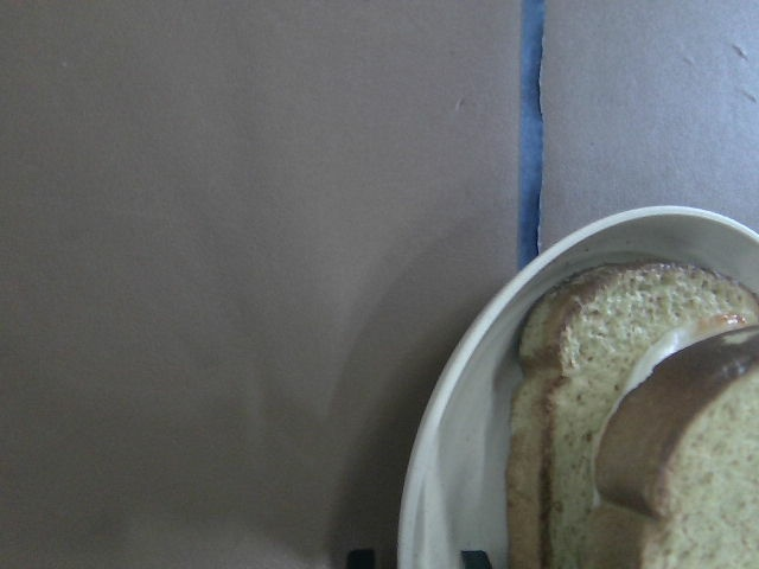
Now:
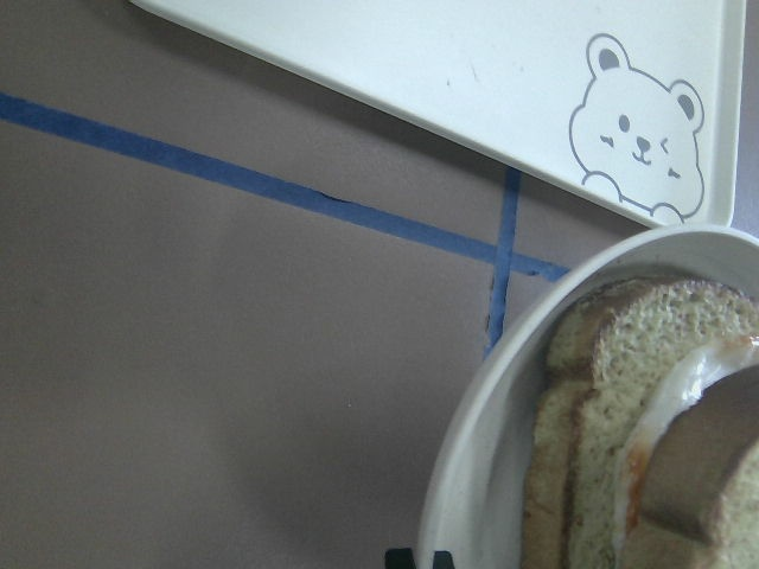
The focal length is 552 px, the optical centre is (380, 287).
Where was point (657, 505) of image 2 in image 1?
moved
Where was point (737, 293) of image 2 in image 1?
moved
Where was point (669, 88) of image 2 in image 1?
out of view
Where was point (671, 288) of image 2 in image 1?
moved
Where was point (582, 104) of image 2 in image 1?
out of view
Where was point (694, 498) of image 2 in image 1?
moved
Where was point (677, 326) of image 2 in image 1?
moved
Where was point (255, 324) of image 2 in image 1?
out of view
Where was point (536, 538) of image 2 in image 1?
moved
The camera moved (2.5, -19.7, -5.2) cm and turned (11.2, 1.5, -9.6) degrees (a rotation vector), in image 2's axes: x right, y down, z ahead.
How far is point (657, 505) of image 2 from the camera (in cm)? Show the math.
In image 1: it moved, so can't triangulate
Depth by eye ≈ 14.4 cm
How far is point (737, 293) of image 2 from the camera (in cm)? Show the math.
In image 1: it moved, so can't triangulate
Depth by eye ≈ 17.7 cm
